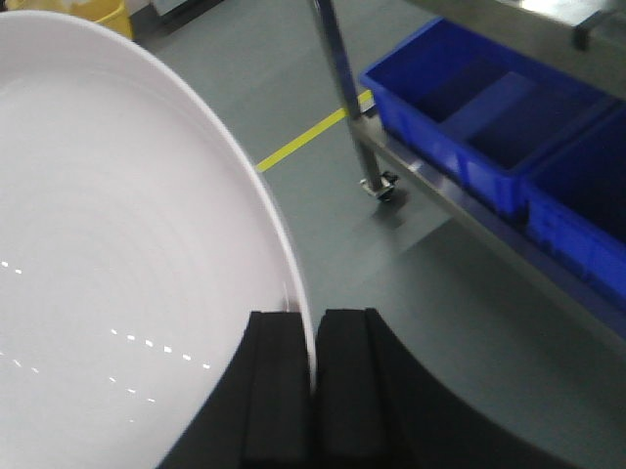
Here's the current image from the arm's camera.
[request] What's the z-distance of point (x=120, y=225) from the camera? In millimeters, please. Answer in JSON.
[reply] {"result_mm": 159}
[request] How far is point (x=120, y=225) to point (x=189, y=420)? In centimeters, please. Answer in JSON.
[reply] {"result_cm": 6.6}
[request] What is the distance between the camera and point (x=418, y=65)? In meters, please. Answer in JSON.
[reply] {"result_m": 1.167}
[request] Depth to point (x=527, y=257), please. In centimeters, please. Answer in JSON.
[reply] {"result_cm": 91.3}
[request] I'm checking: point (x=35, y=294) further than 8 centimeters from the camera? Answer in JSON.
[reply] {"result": true}
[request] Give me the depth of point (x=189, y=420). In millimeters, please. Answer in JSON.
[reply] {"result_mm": 152}
